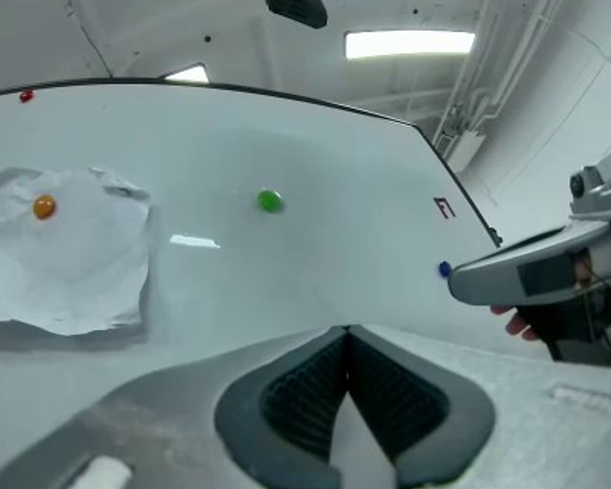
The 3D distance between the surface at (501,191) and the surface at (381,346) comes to 3.932 metres.
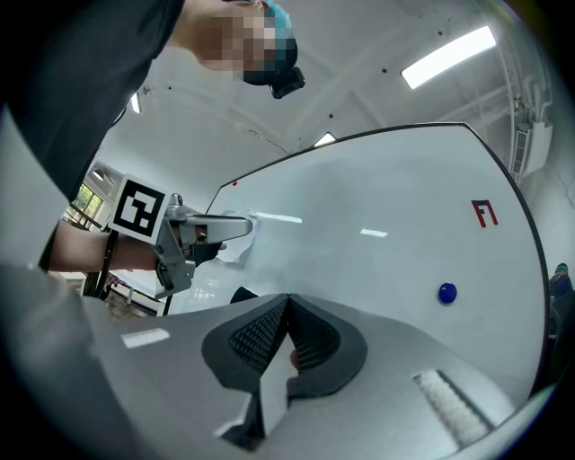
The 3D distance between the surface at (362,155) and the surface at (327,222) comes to 0.221 metres.
